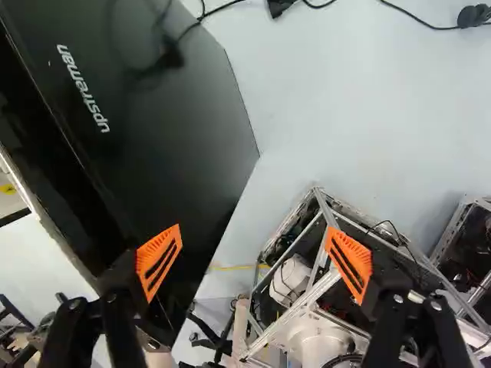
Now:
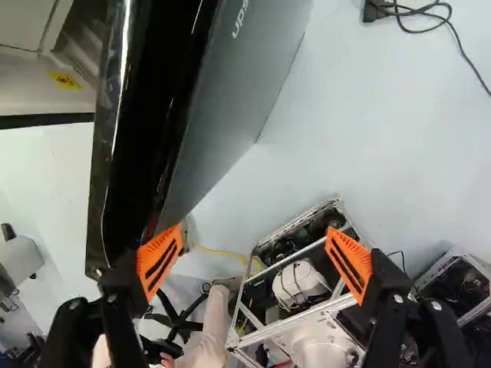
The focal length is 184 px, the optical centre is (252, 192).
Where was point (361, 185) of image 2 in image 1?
[338, 164]
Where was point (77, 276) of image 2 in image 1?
hidden
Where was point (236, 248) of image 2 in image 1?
[250, 260]
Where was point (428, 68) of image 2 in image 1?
[355, 31]
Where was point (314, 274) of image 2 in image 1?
[299, 269]
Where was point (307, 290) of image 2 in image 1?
[296, 286]
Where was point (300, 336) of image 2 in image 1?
[292, 333]
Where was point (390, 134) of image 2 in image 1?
[345, 107]
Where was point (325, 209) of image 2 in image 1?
[308, 200]
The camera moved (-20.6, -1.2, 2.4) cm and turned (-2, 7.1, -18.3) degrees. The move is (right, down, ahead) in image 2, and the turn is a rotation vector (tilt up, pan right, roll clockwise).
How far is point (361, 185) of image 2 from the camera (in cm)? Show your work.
In image 1: (338, 164)
Lens distortion: small
Corrected for the turn = (338, 164) rotated by (2, -7.1, 18.3) degrees = (317, 183)
Parallax in x = 317 - 361 = -44 px
Pixels from centre = 317 - 252 = 65 px
Depth = (focal length · move right - pixels from centre · move ahead) / parallax = (184 · (-20.6) - 65 · 2.4) / (-44) = (-3790.4 - 156) / (-44) = -3946.4 / (-44) = 89.7 cm
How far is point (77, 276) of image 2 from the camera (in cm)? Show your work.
In image 1: hidden, so can't triangulate
Depth by eye ≈ 148.1 cm
